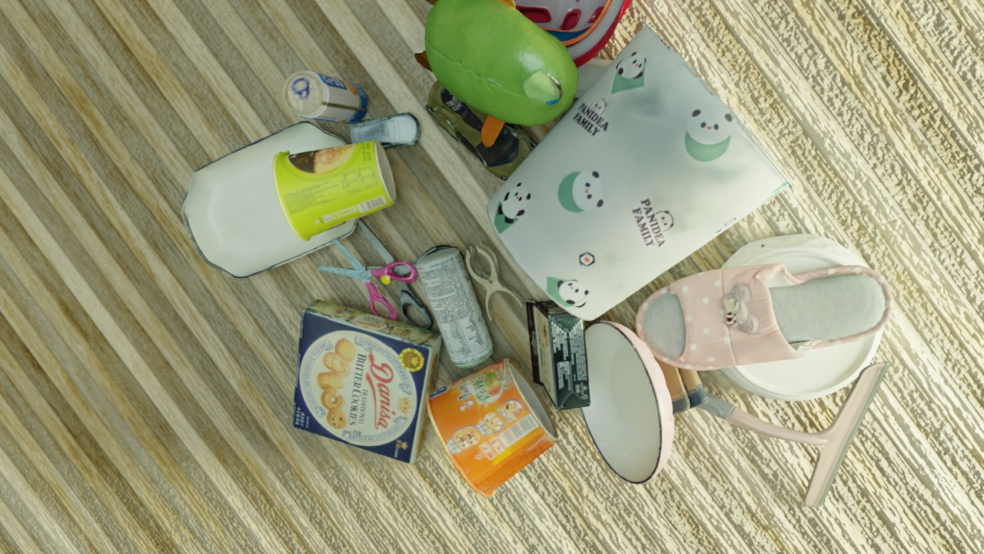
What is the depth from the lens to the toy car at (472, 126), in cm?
86.9
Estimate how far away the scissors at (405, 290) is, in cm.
91.8
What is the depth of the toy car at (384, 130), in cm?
89.9
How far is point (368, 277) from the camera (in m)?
0.906
